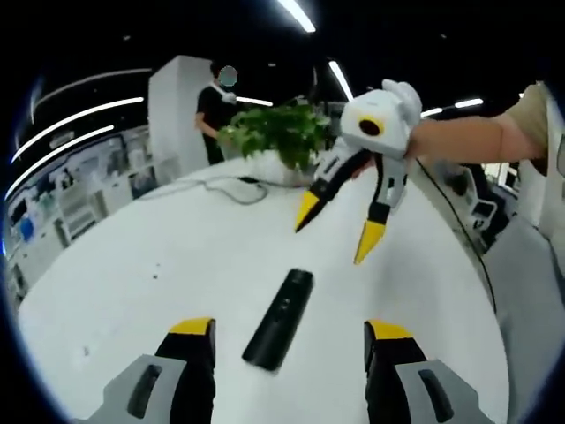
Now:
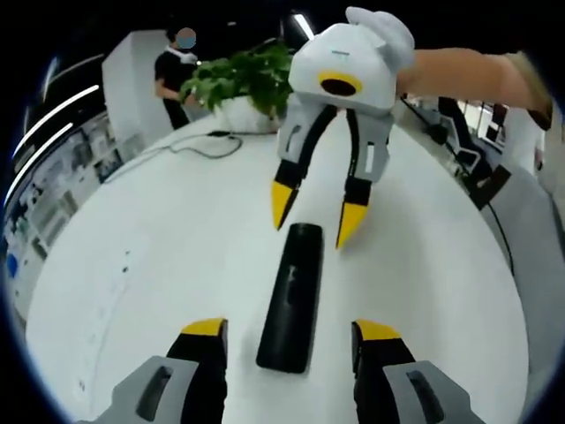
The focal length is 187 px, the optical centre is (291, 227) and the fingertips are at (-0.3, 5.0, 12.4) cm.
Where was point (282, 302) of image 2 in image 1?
[271, 321]
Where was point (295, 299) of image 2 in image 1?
[281, 321]
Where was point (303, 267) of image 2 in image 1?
[293, 299]
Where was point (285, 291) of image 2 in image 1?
[275, 315]
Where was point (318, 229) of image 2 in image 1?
[310, 275]
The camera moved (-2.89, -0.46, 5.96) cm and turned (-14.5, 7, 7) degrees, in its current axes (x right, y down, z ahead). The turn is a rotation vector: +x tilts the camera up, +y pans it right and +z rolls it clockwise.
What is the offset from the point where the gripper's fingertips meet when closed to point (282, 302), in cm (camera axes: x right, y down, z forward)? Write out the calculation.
Match in image 1: (271, 321)
Lens distortion: too large to triangulate
Depth: about 14.7 cm
Right of the camera: about -0.8 cm
Down from the camera: about 6.2 cm
Offset = (right, down, depth) - fingertips = (-0.8, 6.2, 14.7) - (-0.3, 5.0, 12.4) = (-0.5, 1.2, 2.3) cm
Would the fingertips close on that exact spot? no
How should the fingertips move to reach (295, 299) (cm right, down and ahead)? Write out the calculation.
Match in image 1: (281, 321)
Lens distortion: too large to triangulate
Depth: about 14.7 cm
Right of the camera: about 0.3 cm
Down from the camera: about 6.0 cm
Offset = (right, down, depth) - fingertips = (0.3, 6.0, 14.7) - (-0.3, 5.0, 12.4) = (0.6, 1.0, 2.3) cm
Would the fingertips close on that exact spot? no
